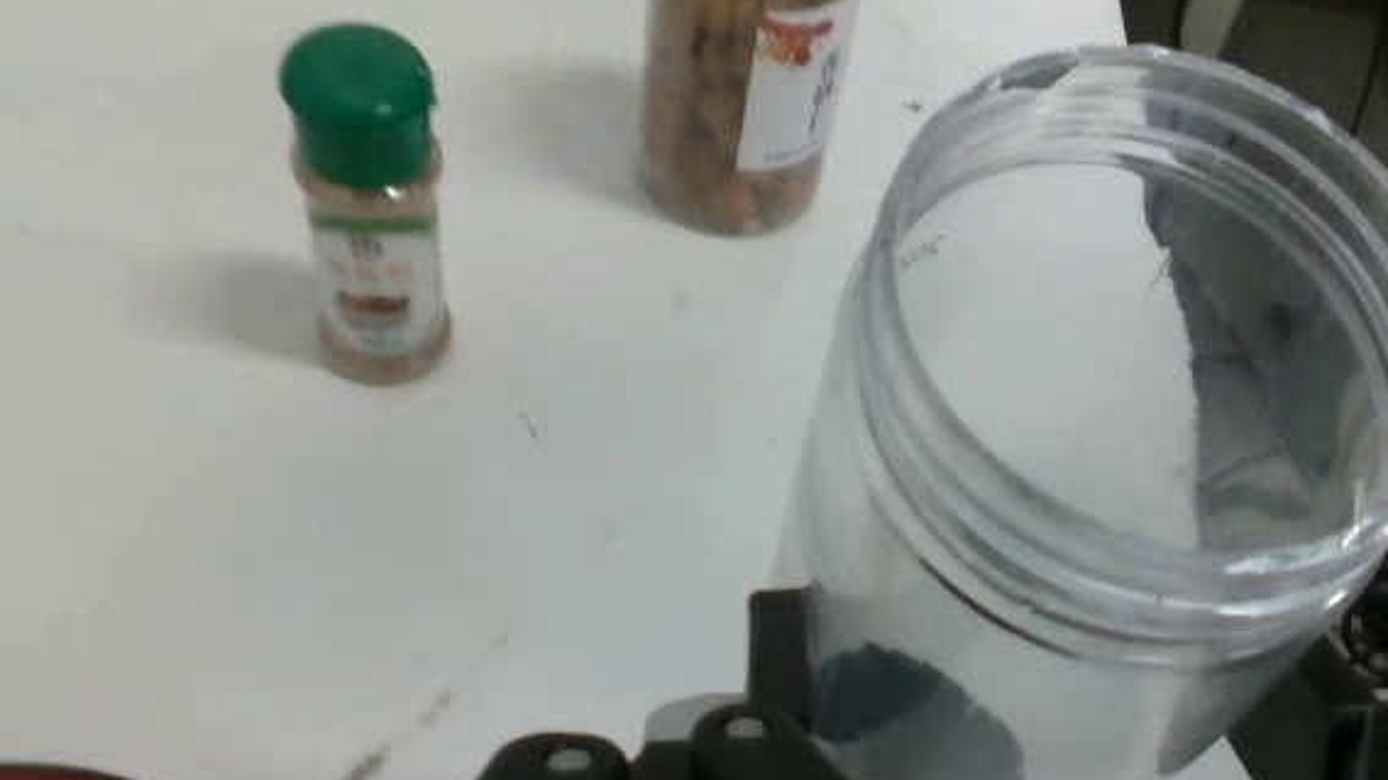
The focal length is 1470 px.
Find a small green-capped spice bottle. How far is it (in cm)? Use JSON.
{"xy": [355, 81], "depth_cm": 35.8}
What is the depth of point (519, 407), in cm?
43.7
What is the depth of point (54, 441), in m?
0.408
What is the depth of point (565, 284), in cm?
46.6
